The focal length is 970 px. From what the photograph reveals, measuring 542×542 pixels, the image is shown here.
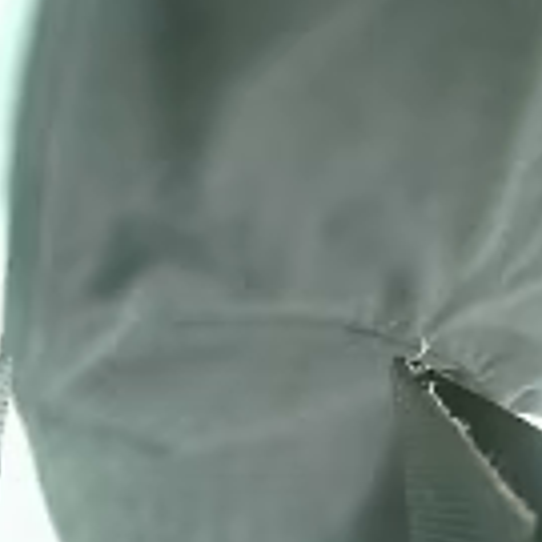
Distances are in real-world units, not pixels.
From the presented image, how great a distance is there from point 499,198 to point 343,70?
0.335 feet

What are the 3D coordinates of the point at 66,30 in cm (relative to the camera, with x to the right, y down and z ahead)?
(-4.4, -5.2, 20.3)

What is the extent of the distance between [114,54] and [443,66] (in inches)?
4.40

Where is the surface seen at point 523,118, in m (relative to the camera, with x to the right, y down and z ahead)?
(0.084, -0.051, 0.323)

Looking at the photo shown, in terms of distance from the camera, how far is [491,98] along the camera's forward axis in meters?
0.307

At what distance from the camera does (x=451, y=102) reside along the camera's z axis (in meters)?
0.295

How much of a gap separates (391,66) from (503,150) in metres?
0.072

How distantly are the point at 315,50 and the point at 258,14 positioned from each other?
0.023 meters

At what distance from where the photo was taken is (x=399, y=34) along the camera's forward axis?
0.266 m

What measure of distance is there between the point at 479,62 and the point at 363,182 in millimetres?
52

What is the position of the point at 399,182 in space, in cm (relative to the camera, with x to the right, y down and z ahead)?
(3.9, -2.7, 29.8)

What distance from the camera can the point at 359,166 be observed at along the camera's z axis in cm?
28.2

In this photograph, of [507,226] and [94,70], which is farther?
[507,226]

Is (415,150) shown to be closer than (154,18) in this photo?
No

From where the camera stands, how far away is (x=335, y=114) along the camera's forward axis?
26.5 centimetres

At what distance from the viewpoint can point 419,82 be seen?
28.1 centimetres

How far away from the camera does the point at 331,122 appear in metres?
0.265

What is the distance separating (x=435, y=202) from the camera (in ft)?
1.033

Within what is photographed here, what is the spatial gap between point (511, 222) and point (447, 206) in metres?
0.040

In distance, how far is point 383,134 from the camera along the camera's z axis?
281mm
